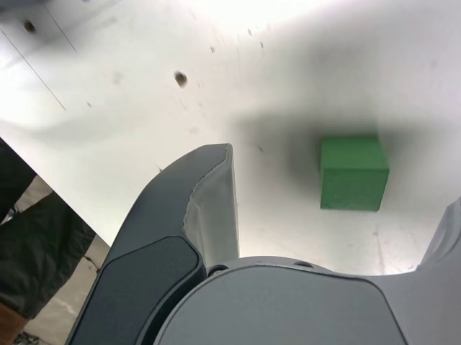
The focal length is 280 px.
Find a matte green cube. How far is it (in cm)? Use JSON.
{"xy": [354, 167], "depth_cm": 18.2}
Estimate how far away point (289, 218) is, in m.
0.278
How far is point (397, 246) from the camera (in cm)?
27.0
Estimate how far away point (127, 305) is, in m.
0.061
